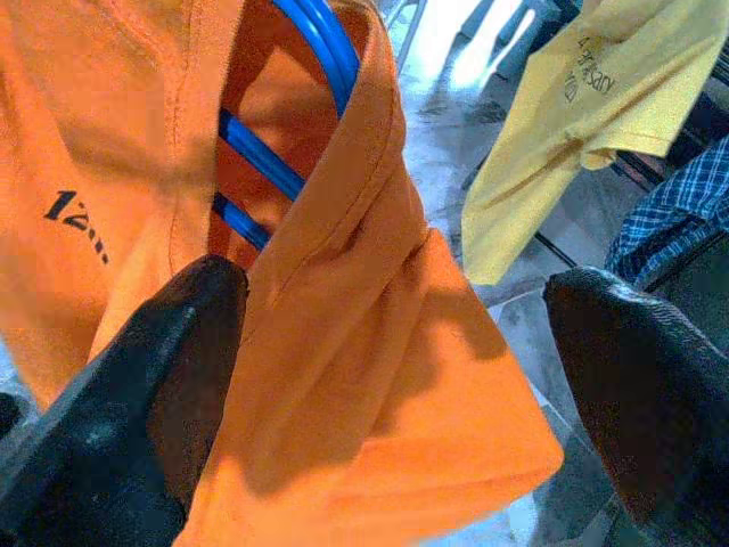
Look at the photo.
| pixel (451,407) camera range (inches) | 5.5 |
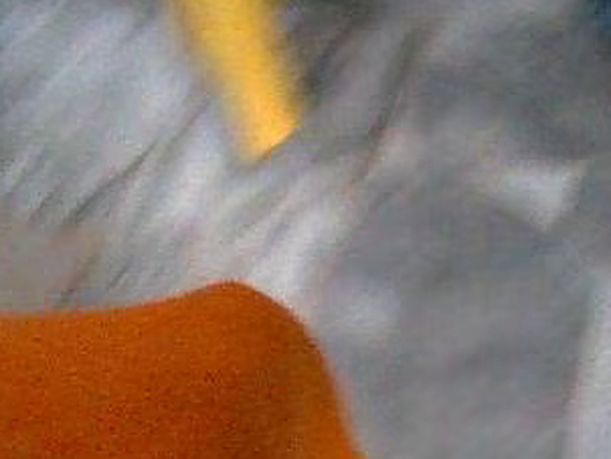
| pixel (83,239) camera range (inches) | 37.9 |
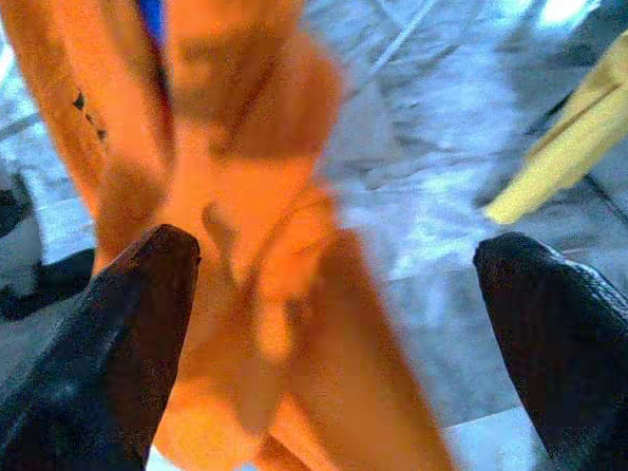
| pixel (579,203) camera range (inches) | 40.5 |
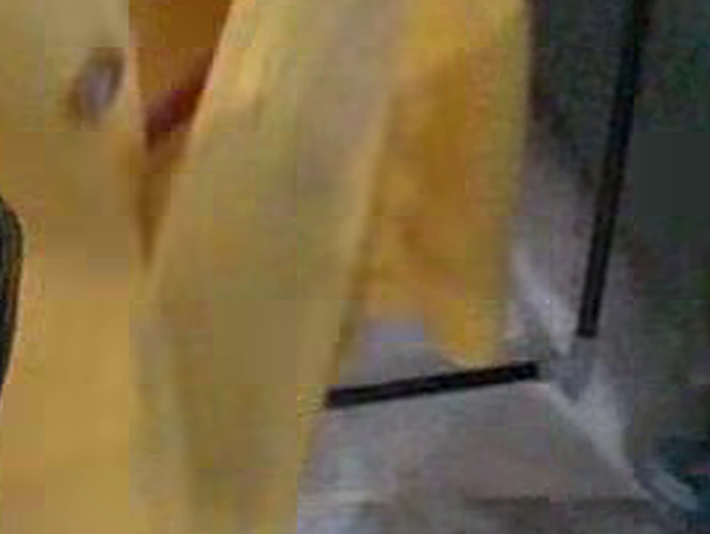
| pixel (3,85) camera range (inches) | 4.5 |
